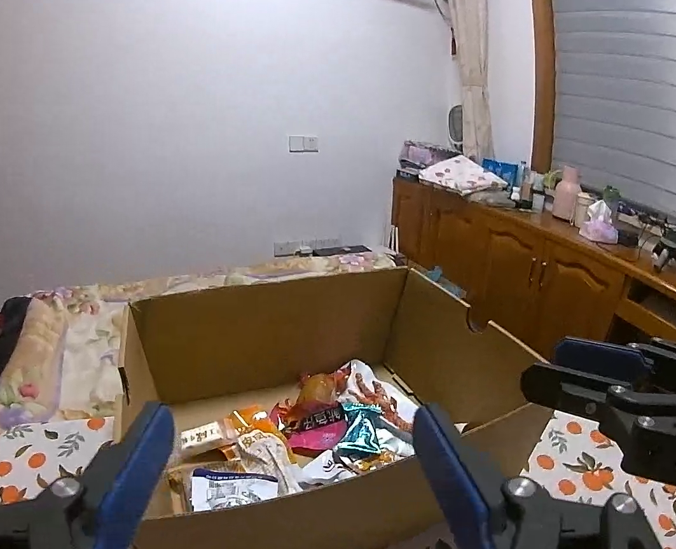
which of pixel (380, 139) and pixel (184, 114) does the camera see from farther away pixel (380, 139)
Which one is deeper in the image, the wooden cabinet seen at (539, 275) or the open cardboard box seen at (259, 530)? the wooden cabinet
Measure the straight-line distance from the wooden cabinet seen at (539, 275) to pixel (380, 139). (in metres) 1.26 m
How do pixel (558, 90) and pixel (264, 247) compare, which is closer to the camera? pixel (558, 90)
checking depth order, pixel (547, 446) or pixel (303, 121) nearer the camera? pixel (547, 446)
